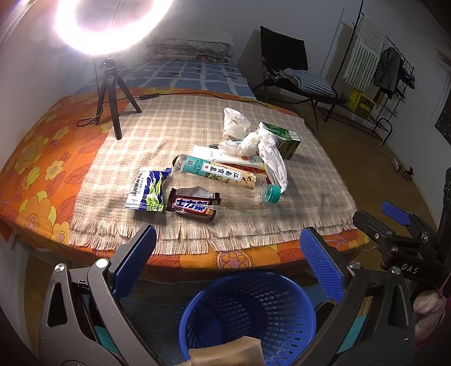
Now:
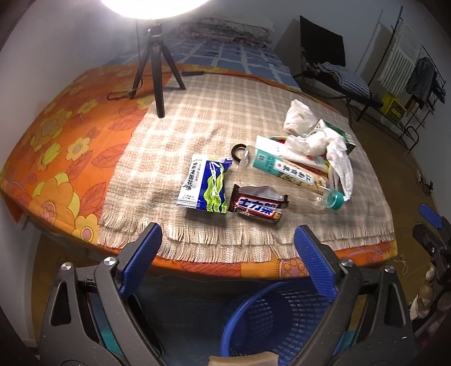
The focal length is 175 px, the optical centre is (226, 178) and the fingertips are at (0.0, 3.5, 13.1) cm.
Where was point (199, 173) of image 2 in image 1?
[142, 182]
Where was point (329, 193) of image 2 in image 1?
[267, 188]
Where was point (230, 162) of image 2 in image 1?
[170, 170]
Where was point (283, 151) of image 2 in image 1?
[216, 155]
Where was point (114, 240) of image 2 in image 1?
[81, 239]
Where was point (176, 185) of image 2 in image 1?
[126, 193]
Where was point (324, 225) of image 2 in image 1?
[266, 219]
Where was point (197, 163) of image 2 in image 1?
[142, 174]
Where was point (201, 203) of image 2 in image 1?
[143, 205]
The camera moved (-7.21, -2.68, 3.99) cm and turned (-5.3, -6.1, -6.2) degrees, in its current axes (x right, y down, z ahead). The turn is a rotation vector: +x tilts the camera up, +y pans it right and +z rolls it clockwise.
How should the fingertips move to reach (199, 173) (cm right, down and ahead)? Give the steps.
In image 1: (142, 182)
Lens distortion: too large to triangulate
Estimated depth: about 24.3 cm
Right of the camera = (x - centre x) * depth / focal length = (199 - 226) * 24.3 / 175 = -3.7 cm
Down from the camera = (y - centre y) * depth / focal length = (173 - 178) * 24.3 / 175 = -0.7 cm
Offset = (right, down, depth) - fingertips = (-3.7, -0.7, 24.3) - (0.0, 3.5, 13.1) = (-3.7, -4.2, 11.2) cm
Would closing now pinch that exact spot? no
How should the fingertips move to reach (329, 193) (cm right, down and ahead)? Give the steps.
In image 1: (267, 188)
Lens distortion: too large to triangulate
Estimated depth: about 25.6 cm
Right of the camera: about 17.3 cm
Down from the camera: about 2.5 cm
Offset = (right, down, depth) - fingertips = (17.3, 2.5, 25.6) - (0.0, 3.5, 13.1) = (17.3, -1.0, 12.5) cm
Would closing now pinch that exact spot? no
